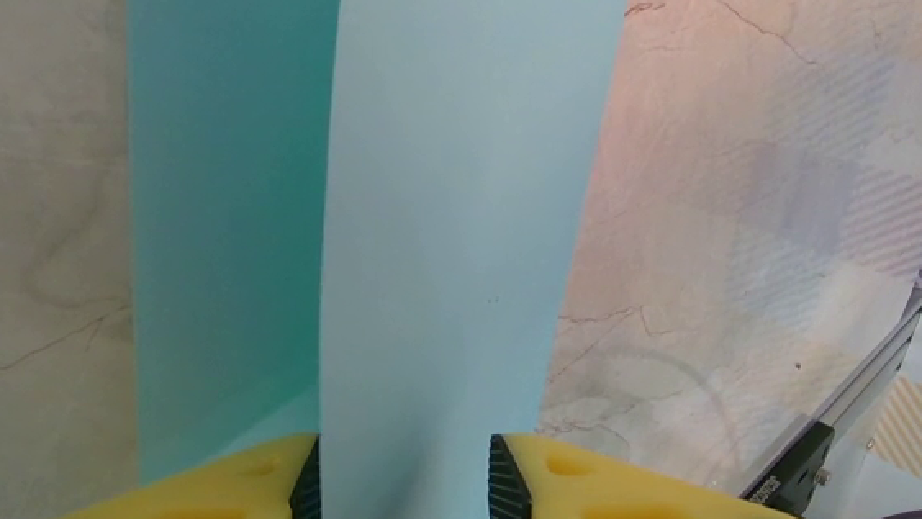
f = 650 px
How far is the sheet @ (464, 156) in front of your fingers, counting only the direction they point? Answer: 1.1 in
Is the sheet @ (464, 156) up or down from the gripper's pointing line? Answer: Up
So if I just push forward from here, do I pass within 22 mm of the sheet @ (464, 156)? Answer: No
